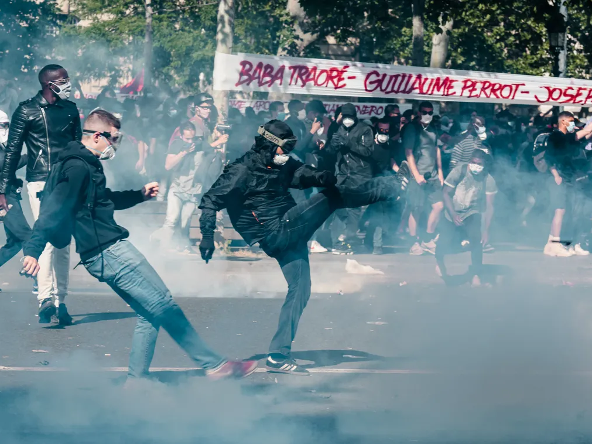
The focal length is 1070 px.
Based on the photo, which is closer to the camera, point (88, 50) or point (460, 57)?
point (460, 57)

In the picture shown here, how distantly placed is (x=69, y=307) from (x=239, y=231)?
2599mm

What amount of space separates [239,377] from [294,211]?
1130 millimetres

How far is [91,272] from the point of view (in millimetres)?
5931

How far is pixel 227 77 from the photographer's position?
1116cm

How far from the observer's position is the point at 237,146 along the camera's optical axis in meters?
12.6

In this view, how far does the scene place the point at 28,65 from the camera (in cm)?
2758

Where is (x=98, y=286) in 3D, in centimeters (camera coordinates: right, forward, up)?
(-183, 1004, -60)

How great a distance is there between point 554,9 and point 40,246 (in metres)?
9.78

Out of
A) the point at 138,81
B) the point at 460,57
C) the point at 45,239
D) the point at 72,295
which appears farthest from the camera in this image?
the point at 138,81

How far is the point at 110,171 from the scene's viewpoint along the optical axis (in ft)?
50.2

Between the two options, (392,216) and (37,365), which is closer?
(37,365)

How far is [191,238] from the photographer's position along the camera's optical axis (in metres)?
12.5

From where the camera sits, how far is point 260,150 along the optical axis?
666 centimetres

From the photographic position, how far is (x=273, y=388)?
6.30 metres

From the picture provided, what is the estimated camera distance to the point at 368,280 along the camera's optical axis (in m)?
10.6

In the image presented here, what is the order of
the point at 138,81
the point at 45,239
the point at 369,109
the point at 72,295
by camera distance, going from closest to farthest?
1. the point at 45,239
2. the point at 72,295
3. the point at 369,109
4. the point at 138,81

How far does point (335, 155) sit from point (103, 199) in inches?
244

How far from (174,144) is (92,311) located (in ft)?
11.9

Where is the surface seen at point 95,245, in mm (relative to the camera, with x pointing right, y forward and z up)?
(-1085, 5836, -125)

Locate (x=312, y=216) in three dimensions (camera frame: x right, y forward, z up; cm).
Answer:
(11, 675, 3)

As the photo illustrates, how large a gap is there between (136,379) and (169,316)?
0.40 m
